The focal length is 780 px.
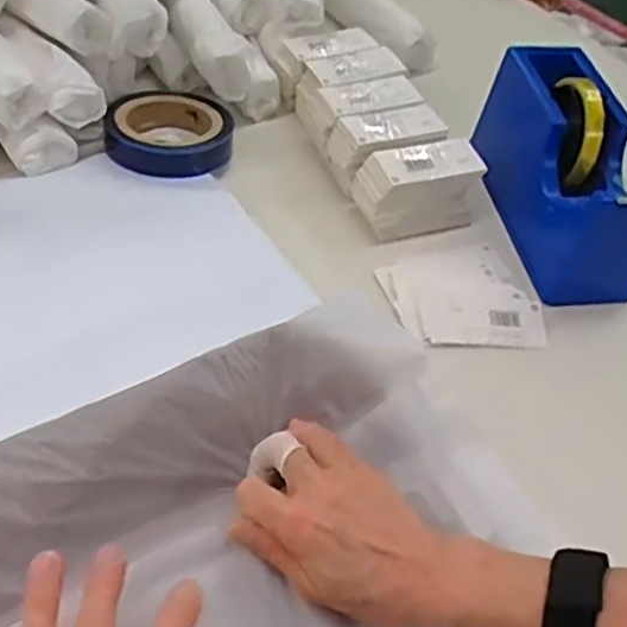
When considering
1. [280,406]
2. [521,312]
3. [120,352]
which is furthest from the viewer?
[521,312]

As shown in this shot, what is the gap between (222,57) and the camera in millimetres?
657

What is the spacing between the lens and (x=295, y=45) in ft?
2.381

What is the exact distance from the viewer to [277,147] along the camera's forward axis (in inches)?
27.88

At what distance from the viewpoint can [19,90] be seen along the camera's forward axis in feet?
1.908

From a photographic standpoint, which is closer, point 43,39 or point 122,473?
point 122,473

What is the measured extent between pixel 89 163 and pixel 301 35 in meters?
0.248

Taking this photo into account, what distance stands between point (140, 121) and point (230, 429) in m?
0.372

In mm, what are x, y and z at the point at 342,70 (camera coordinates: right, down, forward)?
(25, -213, 699)

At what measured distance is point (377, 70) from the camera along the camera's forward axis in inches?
27.79

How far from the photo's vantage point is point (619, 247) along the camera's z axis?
0.594 meters

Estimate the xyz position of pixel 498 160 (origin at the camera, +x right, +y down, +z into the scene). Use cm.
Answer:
(15.8, -13.1, 69.1)

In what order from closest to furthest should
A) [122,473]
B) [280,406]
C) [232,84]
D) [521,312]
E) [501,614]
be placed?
[501,614] < [122,473] < [280,406] < [521,312] < [232,84]

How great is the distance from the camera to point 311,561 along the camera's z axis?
1.263 ft

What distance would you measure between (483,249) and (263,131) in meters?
0.228

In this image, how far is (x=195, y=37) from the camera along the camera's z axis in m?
0.674

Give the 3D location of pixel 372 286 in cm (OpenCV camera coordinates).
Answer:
(4.6, -2.1, 61.7)

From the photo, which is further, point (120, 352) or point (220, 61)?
point (220, 61)

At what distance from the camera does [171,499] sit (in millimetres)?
426

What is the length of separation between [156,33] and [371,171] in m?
0.216

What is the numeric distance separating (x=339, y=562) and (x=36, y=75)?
43.9 cm

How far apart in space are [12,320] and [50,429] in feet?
0.551
